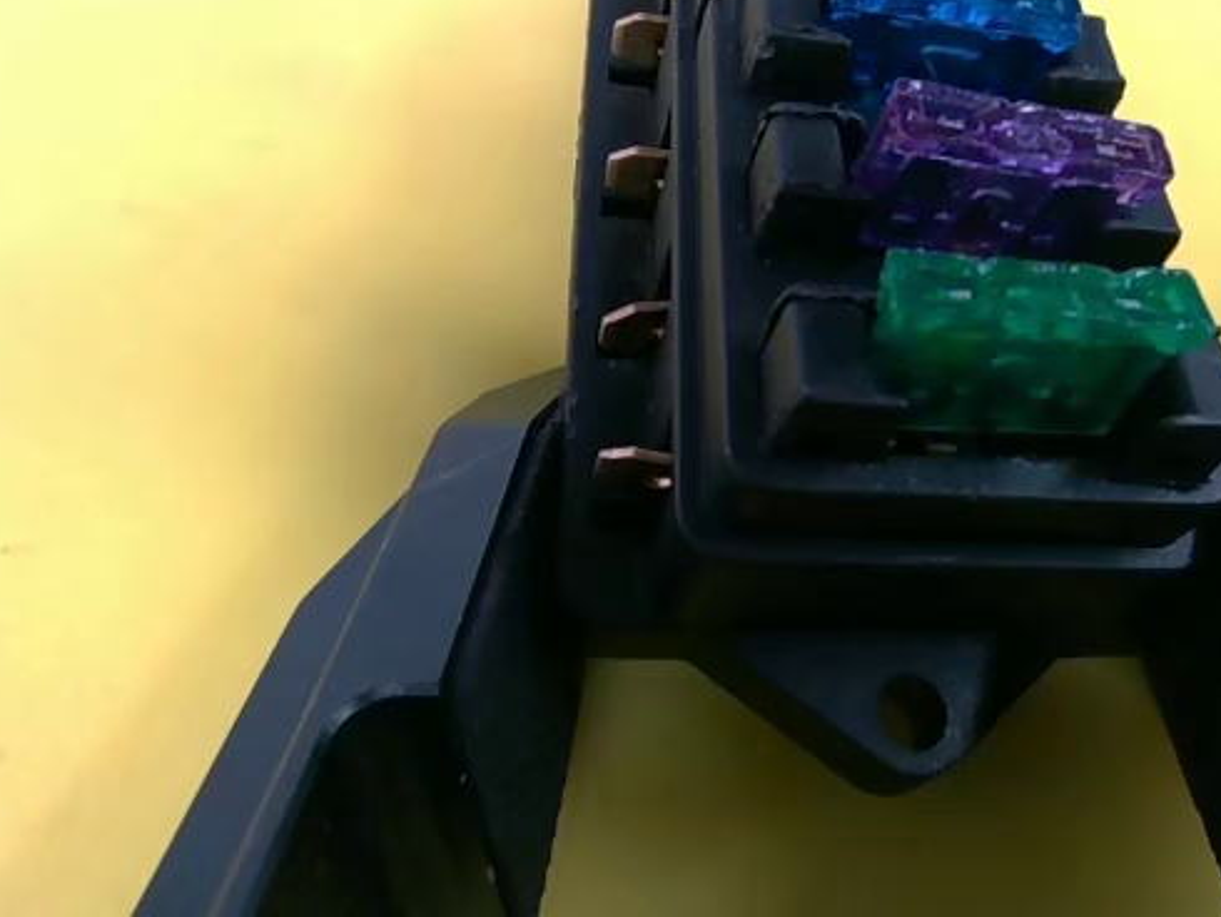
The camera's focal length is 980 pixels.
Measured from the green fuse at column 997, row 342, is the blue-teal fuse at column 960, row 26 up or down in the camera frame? up
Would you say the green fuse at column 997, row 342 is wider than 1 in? no
